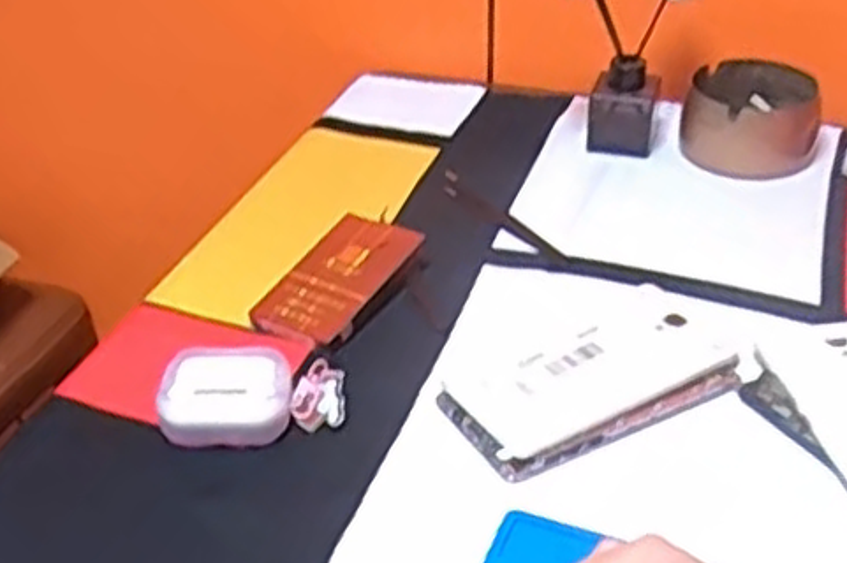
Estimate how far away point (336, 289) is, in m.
0.62
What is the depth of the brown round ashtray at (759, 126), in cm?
73.7
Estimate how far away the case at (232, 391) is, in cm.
55.4
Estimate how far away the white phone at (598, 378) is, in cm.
55.6
